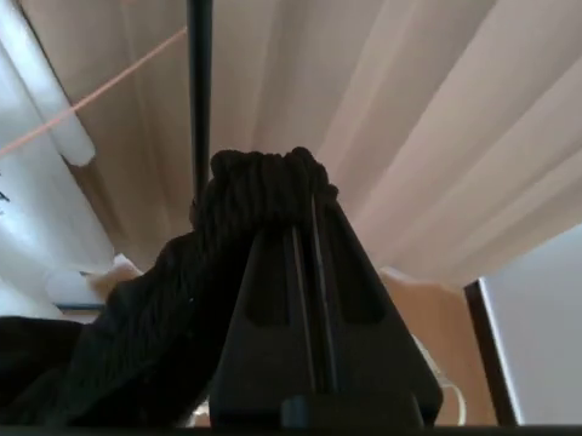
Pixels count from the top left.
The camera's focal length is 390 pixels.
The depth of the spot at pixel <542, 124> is 0.74 m.
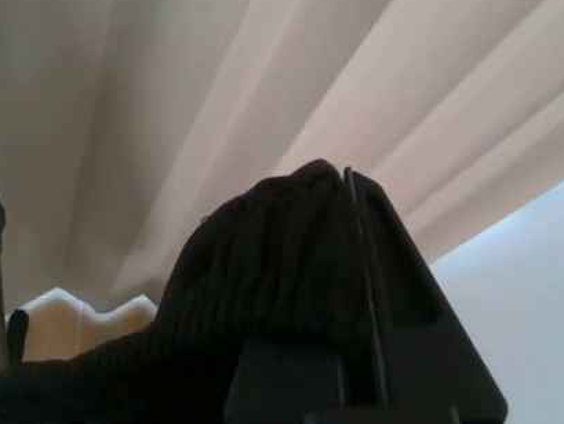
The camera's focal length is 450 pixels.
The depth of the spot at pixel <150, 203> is 0.75 m.
